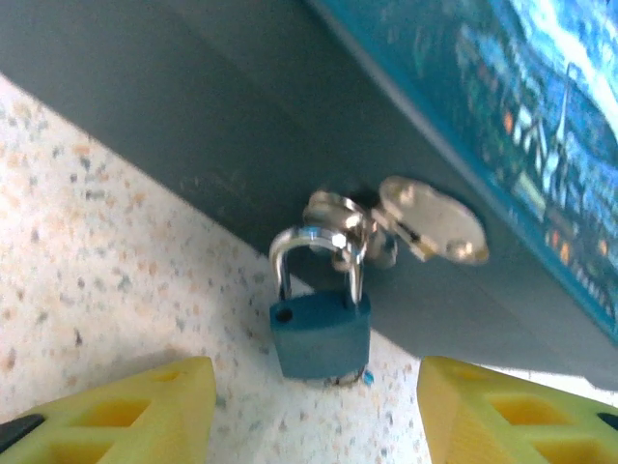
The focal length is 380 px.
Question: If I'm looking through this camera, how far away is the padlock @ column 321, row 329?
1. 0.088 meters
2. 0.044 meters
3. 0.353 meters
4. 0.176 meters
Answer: 1

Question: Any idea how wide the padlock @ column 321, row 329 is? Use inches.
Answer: 0.9 inches

